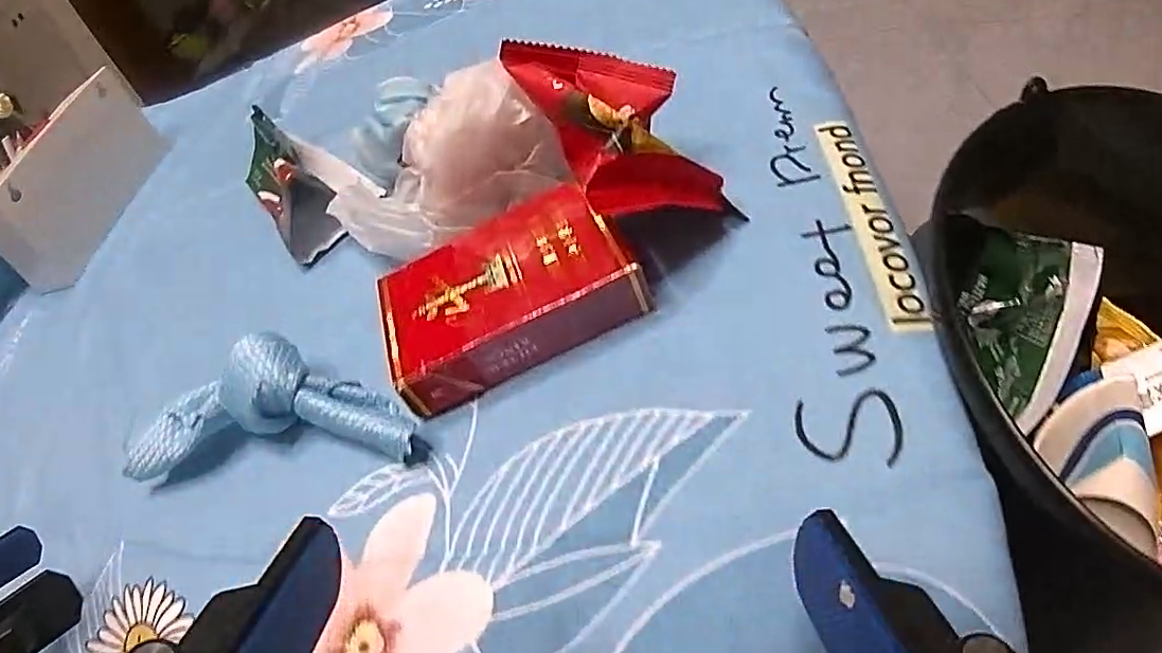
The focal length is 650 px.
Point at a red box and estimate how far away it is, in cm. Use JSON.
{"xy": [539, 278], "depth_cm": 21.2}
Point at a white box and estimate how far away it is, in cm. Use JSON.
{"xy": [45, 212], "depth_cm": 41.8}
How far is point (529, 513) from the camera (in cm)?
18.7
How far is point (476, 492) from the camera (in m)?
0.197
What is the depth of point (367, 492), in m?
0.212
